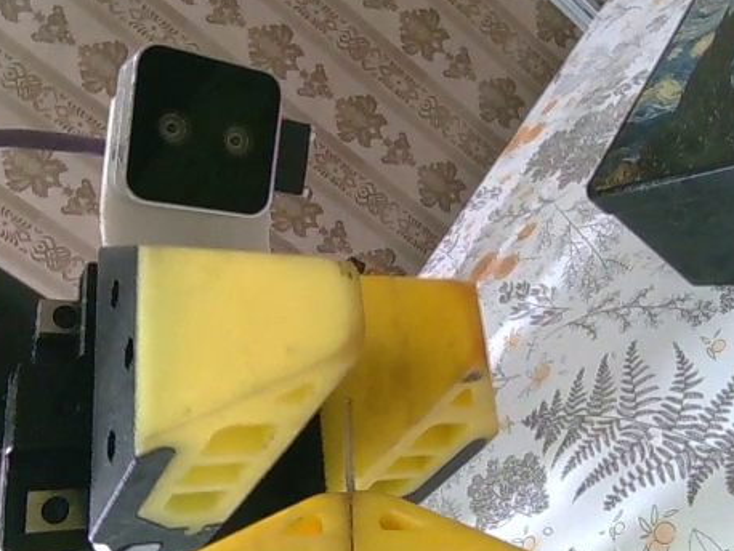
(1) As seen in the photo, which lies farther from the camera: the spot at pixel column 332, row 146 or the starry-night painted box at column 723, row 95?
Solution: the spot at pixel column 332, row 146
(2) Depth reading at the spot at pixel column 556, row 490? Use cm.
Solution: 34.9 cm
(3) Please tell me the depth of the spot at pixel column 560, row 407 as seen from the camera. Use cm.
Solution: 39.1 cm
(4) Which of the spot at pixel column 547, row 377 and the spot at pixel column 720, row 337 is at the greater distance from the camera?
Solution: the spot at pixel column 547, row 377
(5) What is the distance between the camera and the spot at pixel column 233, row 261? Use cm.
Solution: 9.4 cm
